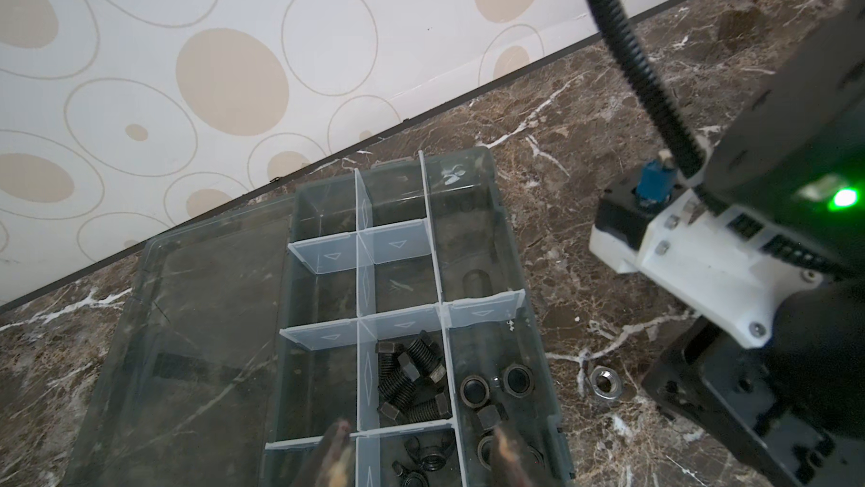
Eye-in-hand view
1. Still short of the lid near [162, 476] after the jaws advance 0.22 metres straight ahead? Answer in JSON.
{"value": false}
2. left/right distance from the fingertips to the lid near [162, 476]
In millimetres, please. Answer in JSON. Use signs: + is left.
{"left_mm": 216}
